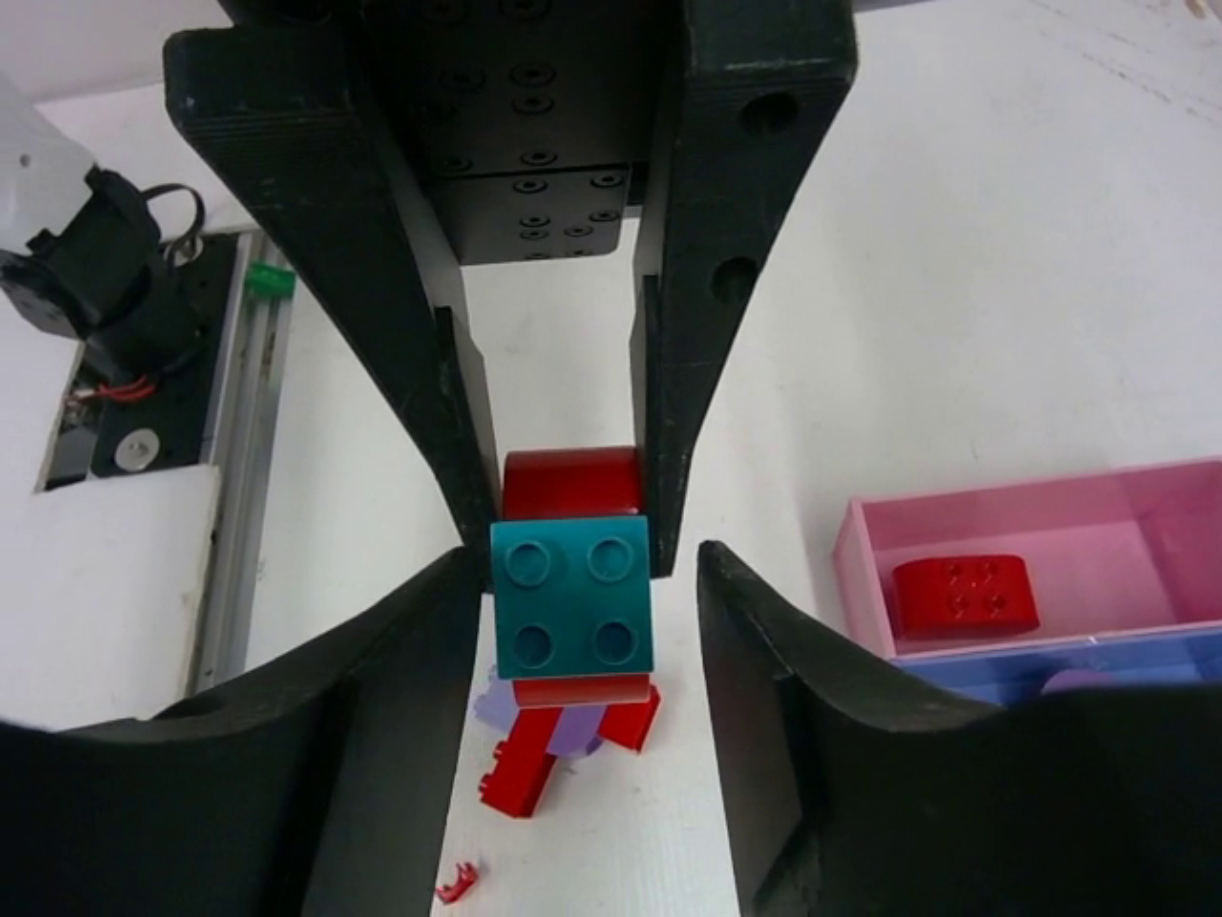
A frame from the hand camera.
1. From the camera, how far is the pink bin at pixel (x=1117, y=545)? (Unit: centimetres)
around 38.8 cm
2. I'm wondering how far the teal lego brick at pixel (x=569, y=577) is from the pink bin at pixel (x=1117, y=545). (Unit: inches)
around 14.2 in
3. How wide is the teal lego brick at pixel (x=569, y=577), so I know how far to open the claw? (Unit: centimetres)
around 3.1 cm
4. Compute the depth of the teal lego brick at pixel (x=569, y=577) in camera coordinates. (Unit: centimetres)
around 15.1 cm
